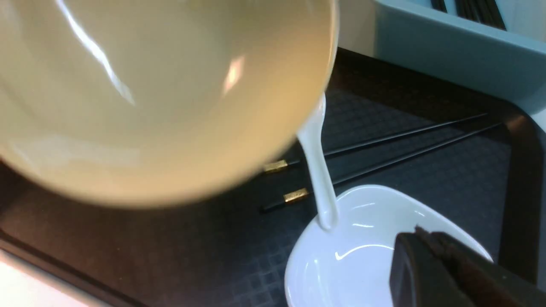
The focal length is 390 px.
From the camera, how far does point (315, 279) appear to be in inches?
10.50

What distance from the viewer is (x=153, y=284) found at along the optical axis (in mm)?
273

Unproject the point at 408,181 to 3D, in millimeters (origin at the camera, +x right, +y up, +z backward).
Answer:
(109, -18, -330)

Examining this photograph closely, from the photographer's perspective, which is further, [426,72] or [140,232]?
[426,72]

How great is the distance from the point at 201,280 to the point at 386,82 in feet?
0.85

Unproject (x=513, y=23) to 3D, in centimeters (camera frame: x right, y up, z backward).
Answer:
(27.1, 16.0, -45.3)

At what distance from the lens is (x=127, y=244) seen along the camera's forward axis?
0.29 metres

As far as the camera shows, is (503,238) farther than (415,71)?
No

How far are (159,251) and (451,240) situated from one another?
0.23 meters

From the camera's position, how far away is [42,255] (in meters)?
0.28

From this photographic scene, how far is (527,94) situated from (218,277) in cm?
31.6

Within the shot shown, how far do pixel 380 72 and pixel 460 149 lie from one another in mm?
109

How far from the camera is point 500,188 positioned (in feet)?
1.09

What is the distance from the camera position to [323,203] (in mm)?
281

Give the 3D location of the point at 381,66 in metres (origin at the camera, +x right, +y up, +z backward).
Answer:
(0.102, 0.095, -0.391)

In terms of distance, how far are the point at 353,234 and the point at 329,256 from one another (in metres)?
0.03

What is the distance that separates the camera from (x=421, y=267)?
9.0cm

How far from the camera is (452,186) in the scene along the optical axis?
1.082 ft

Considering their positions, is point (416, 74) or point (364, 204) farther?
point (416, 74)

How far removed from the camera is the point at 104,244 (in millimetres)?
286

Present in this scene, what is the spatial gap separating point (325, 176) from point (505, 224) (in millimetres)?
150
